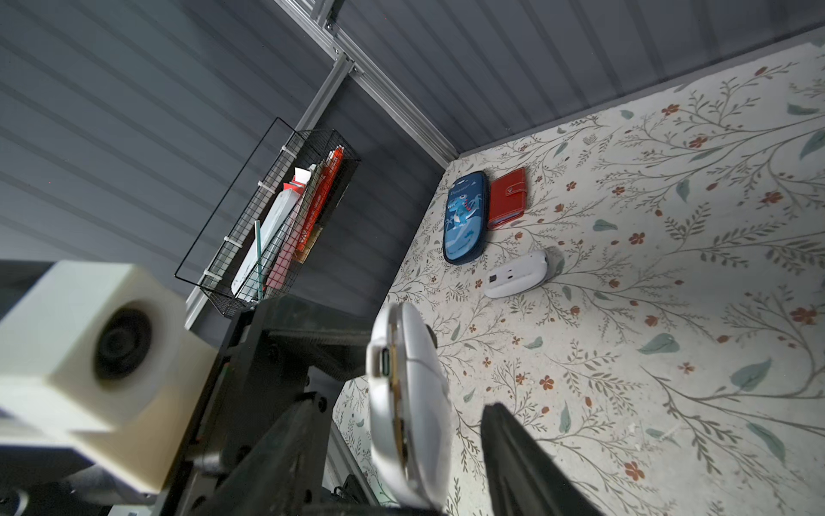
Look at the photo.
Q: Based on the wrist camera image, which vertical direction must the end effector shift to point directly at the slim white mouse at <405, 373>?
up
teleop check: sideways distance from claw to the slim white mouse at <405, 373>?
0.001 metres to the right
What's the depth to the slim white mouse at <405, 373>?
0.085 metres
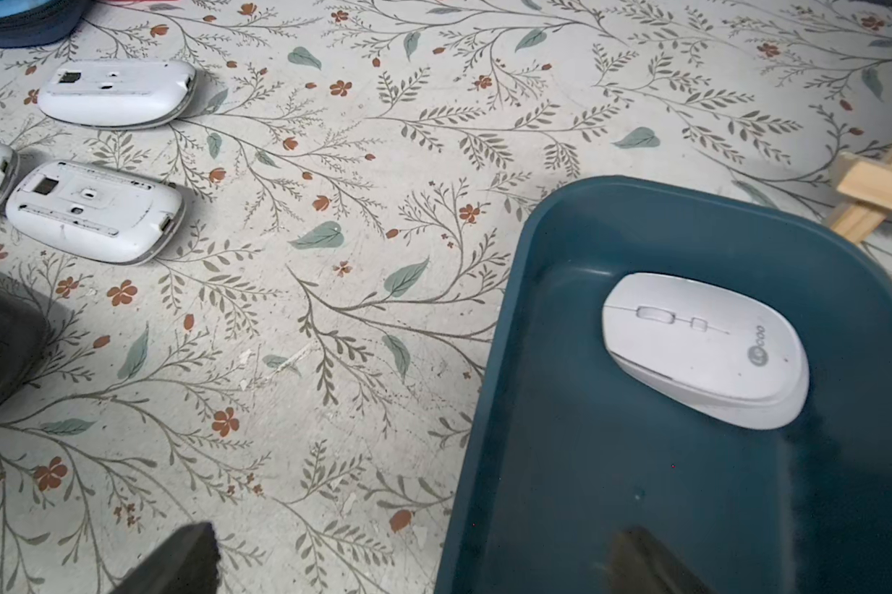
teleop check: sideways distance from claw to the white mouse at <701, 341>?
0.134 metres to the right
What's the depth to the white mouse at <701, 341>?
0.231 metres
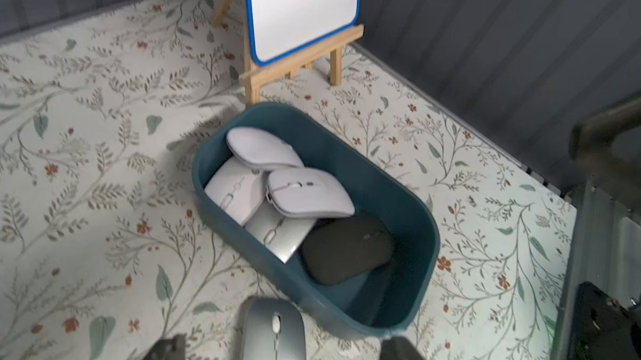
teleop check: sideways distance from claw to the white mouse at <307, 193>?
0.032 metres to the right
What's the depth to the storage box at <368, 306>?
0.368 metres
